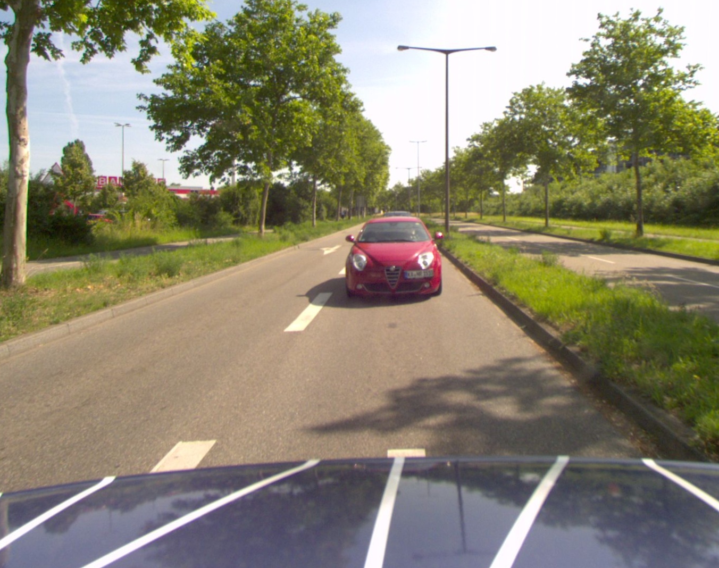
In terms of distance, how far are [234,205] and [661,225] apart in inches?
1357

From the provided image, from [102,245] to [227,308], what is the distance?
16.4 meters

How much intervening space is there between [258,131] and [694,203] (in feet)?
104

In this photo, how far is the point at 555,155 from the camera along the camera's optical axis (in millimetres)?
31790

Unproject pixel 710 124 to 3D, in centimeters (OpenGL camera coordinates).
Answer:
(1532, 684, -1911)

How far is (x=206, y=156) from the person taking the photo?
2335 cm

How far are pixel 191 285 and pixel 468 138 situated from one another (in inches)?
1789

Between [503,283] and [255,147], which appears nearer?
[503,283]

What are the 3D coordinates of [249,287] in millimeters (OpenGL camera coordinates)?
(-2500, -34, -11536)

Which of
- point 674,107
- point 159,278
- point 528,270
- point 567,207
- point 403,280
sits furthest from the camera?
point 567,207

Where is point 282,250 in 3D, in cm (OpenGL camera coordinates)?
(-295, 136, -1933)

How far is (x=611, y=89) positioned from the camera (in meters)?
20.8

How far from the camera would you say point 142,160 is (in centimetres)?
4105

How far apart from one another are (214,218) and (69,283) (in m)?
25.6

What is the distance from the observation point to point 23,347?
649cm

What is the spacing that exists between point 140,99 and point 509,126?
25690 mm

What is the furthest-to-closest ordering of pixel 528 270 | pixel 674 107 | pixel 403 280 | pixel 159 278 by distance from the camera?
pixel 674 107
pixel 159 278
pixel 528 270
pixel 403 280

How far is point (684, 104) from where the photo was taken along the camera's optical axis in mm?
20973

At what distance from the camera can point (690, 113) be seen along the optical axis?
1850 cm

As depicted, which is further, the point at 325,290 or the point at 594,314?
the point at 325,290

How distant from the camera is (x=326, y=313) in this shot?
8.30 meters

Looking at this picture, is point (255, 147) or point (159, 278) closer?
point (159, 278)

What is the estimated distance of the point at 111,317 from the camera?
8.06 metres
